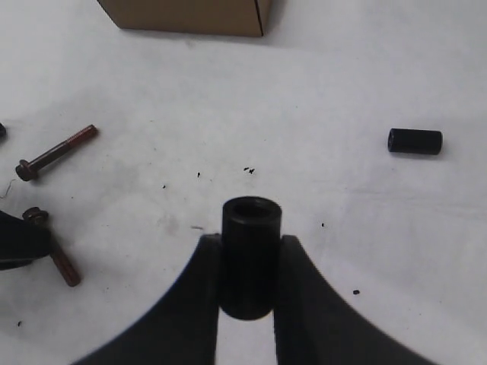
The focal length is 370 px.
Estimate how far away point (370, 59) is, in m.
0.317
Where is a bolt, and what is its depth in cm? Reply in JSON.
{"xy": [27, 170], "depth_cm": 31.8}
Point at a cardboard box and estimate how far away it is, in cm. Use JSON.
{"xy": [208, 17], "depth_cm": 33.0}
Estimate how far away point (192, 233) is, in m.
0.291
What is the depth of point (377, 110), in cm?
30.1
